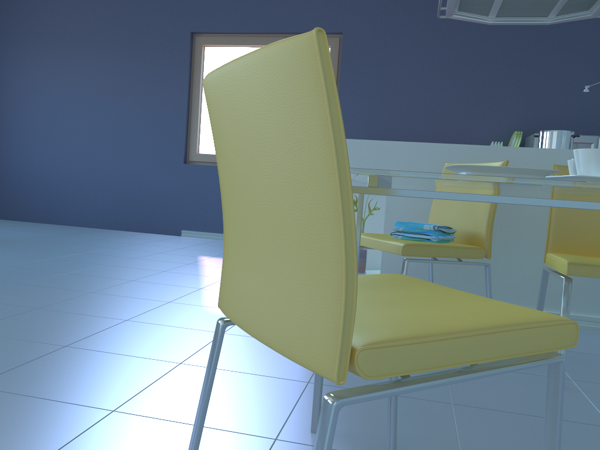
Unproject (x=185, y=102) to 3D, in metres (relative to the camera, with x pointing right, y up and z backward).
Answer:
(-1.11, 1.19, -5.04)

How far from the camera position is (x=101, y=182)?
5276mm

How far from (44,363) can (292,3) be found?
4.14 meters

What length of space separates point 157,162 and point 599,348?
4.18m

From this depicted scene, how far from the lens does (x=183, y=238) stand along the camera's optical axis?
4926 millimetres

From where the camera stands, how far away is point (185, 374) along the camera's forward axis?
146cm

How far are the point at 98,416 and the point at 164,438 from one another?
0.61ft

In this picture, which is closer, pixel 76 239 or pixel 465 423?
pixel 465 423

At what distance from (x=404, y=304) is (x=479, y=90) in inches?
162

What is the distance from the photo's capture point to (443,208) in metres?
2.17

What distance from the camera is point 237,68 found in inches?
25.2

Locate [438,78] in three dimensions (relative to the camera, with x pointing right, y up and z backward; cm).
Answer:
(121, 128, -452)

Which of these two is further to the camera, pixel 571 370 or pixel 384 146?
pixel 384 146

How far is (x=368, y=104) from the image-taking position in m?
4.66

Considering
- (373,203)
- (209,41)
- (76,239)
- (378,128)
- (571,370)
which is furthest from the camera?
(209,41)

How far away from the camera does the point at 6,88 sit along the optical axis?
5.46 metres

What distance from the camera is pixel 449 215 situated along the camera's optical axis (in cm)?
213

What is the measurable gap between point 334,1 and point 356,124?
3.68 ft

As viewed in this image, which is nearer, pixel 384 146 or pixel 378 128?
pixel 384 146

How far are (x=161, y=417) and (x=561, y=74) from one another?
4336mm

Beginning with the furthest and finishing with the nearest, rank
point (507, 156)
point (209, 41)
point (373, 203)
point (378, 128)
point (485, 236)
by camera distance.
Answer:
point (209, 41)
point (378, 128)
point (373, 203)
point (507, 156)
point (485, 236)

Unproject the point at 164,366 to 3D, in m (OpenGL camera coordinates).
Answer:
(-0.39, -0.41, -1.51)

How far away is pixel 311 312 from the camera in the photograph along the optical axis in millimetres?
592
